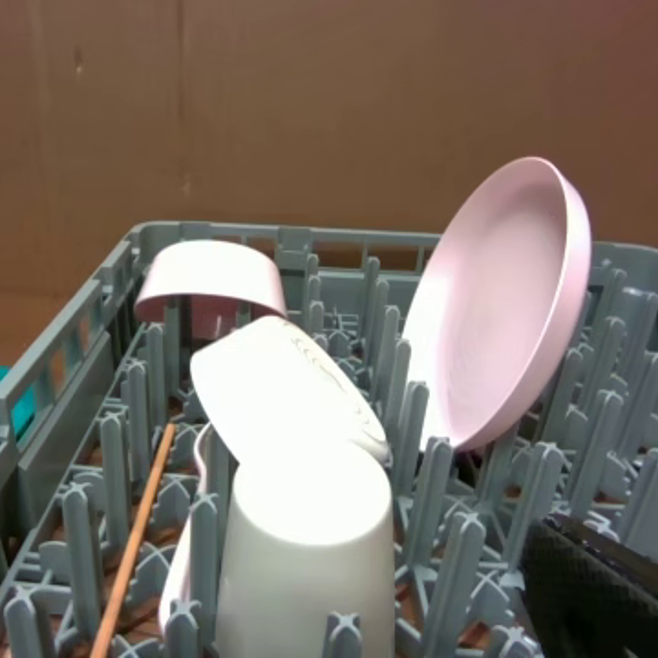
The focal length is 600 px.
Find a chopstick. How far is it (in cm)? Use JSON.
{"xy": [108, 624], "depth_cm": 25.9}
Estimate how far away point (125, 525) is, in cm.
31.1
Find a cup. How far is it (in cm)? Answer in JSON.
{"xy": [307, 569], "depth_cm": 19.4}
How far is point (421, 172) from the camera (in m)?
0.559
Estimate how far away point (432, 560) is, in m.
0.309
